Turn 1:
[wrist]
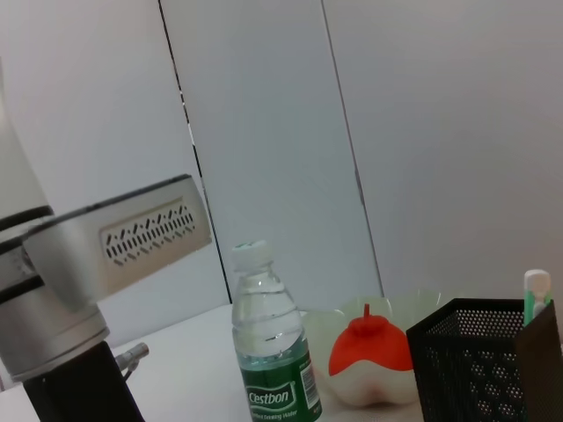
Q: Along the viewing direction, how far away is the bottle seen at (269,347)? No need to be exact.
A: 422 millimetres
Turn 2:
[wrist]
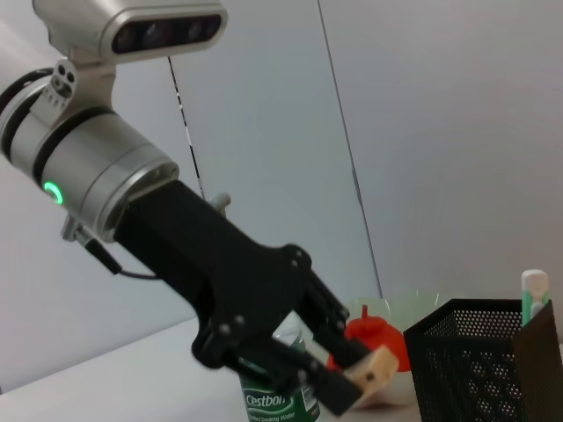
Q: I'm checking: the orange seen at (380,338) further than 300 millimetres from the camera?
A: yep
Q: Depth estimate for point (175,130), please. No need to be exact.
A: 983 millimetres
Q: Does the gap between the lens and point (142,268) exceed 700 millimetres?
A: yep
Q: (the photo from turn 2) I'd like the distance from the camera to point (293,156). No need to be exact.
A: 777 millimetres
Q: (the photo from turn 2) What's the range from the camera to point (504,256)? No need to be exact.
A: 554 millimetres
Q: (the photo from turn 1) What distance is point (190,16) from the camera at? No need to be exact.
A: 910 millimetres
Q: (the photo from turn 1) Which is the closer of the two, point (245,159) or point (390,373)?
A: point (390,373)
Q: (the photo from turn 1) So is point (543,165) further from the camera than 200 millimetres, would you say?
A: yep
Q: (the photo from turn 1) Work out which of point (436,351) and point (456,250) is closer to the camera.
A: point (436,351)
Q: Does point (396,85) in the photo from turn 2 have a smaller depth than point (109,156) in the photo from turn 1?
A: yep
